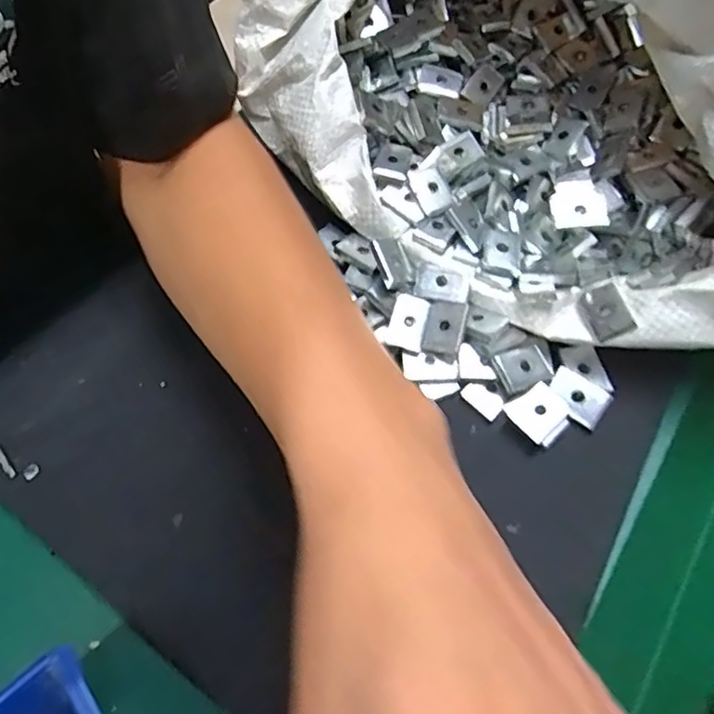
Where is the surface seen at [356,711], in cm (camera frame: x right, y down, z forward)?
(-0.1, 9.0, 17.1)

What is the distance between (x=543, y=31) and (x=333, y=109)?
0.529ft

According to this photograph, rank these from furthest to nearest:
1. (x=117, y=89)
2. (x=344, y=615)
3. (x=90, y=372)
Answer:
(x=90, y=372)
(x=117, y=89)
(x=344, y=615)

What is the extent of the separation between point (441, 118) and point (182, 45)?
0.549ft

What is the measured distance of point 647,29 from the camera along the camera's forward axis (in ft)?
0.976

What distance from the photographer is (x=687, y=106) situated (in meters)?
0.294

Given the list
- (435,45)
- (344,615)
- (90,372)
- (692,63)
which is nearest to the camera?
(344,615)

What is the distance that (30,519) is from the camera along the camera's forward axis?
28.8 centimetres

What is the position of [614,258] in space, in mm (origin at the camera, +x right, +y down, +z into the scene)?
(141, -56, 333)

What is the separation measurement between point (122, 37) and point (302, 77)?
5.10 inches

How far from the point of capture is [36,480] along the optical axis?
29.3 cm

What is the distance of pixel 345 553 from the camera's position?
18.0 cm

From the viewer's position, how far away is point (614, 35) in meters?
0.373

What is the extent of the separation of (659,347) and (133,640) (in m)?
0.277

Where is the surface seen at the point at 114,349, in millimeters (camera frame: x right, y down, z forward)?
(-131, -6, 323)

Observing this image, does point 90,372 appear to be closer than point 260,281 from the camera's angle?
No

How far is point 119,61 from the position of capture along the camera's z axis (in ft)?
0.754

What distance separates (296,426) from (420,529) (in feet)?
0.168

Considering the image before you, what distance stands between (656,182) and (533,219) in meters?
0.066

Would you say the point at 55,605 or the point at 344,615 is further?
the point at 55,605

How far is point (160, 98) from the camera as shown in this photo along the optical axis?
0.820 ft

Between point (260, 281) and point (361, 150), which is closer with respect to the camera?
point (260, 281)

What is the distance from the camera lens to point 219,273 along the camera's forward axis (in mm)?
248
